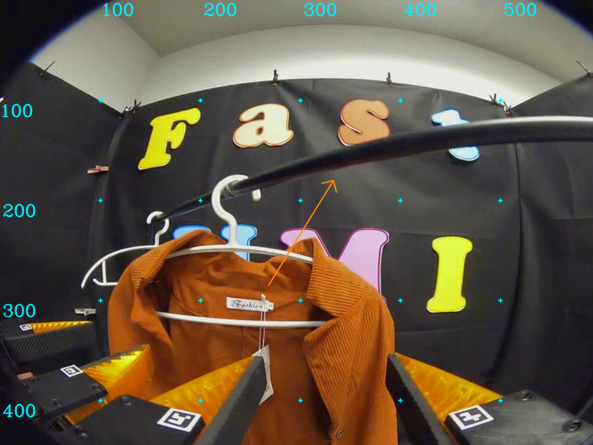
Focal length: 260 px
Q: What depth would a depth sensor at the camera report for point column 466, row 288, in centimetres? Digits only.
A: 70.5
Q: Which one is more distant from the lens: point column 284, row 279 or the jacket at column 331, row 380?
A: point column 284, row 279
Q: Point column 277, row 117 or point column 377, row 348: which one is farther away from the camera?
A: point column 277, row 117
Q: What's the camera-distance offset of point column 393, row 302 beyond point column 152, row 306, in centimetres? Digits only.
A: 48.6
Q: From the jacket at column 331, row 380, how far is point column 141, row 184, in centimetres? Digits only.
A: 103.4
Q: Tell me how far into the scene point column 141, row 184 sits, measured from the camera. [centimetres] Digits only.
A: 89.5
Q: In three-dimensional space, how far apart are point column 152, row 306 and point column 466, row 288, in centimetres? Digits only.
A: 89.9
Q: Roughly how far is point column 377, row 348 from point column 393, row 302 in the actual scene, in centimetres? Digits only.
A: 53.6
